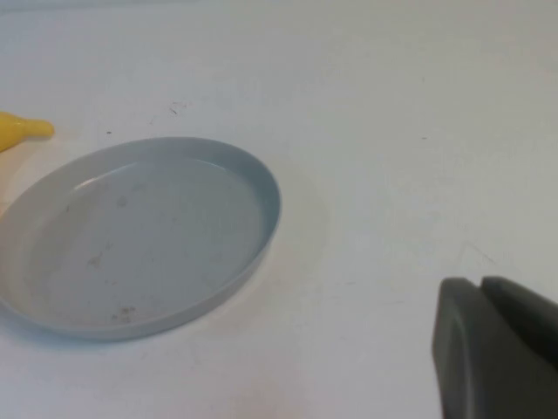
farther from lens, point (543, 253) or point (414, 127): Point (414, 127)
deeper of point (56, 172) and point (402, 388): Point (56, 172)
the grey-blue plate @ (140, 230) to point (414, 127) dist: 23.3 centimetres
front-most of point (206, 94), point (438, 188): Point (438, 188)
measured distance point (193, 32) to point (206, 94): 16.1 centimetres
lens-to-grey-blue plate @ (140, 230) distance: 36.3 centimetres
